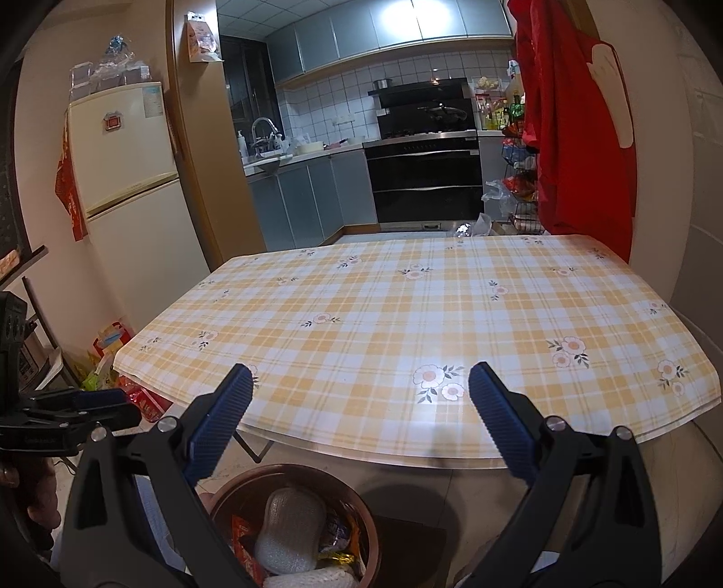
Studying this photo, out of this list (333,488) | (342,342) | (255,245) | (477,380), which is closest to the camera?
(477,380)

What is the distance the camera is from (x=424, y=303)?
0.472 metres

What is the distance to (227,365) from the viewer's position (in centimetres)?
41.4

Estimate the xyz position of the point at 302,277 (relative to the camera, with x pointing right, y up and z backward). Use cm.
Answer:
(-14.5, 3.1, -66.3)

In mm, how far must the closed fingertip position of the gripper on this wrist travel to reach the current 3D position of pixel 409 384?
219

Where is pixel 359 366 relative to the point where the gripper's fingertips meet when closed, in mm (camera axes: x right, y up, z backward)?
(-5, -68, -241)

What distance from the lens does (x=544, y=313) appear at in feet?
1.231

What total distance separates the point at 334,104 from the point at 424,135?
48.42 inches

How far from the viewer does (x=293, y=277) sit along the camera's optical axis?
2.233 feet

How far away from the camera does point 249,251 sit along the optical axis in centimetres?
136.2

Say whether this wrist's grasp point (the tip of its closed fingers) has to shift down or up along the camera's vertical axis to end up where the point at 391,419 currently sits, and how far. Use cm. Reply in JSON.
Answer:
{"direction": "down", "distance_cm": 10.7}

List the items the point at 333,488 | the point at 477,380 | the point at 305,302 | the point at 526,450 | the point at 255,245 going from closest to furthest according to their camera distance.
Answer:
the point at 526,450, the point at 477,380, the point at 333,488, the point at 305,302, the point at 255,245

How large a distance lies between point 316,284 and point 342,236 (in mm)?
1920

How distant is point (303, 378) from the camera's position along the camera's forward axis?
0.366 metres

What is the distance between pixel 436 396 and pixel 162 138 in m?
1.342

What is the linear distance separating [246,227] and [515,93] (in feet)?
5.335

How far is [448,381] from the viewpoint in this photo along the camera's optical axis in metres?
0.315

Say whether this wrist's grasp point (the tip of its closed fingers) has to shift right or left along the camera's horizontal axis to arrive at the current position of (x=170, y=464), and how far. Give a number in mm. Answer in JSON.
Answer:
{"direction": "left", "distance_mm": 53}

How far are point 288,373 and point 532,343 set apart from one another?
1.150ft

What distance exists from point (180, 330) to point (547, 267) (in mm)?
826

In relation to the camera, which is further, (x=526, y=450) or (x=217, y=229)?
(x=217, y=229)

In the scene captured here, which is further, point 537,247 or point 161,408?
point 161,408

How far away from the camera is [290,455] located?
2.471 ft

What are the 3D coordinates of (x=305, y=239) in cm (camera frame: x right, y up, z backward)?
(-40.9, 36.8, -198.1)

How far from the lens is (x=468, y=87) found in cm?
185.4

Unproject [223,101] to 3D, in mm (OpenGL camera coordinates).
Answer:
(-701, 949, -1038)

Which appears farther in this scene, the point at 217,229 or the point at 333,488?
the point at 217,229
